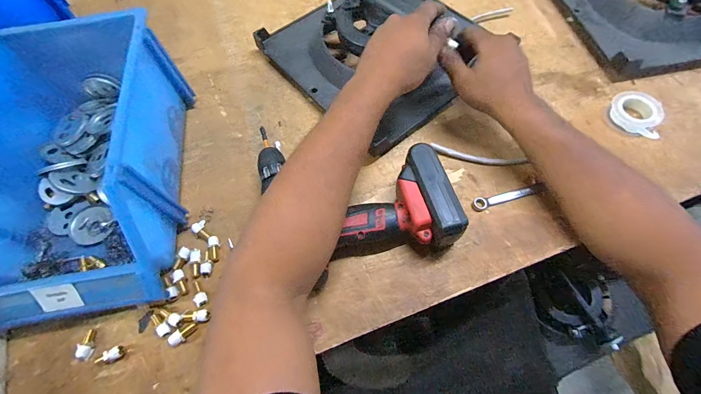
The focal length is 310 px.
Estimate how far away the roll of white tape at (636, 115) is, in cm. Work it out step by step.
Endpoints: (610, 105), (664, 119)
Actual size ≈ 7.7 cm
Size in the image = √((664 - 610)² + (119 - 105)²) = 56 px
Distance = focal length × actual size / size in the image = 310 × 7.7 / 56 = 42.6 cm
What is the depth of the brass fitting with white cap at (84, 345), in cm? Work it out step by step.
Endpoints: (91, 328), (83, 361)
Actual size ≈ 3.5 cm
Size in the image = √((91 - 83)² + (361 - 328)²) = 34 px
Distance = focal length × actual size / size in the image = 310 × 3.5 / 34 = 31.9 cm
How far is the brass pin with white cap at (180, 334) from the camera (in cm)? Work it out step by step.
Endpoints: (167, 342), (197, 326)
Actual size ≈ 3.6 cm
Size in the image = √((197 - 167)² + (342 - 326)²) = 34 px
Distance = focal length × actual size / size in the image = 310 × 3.6 / 34 = 32.8 cm
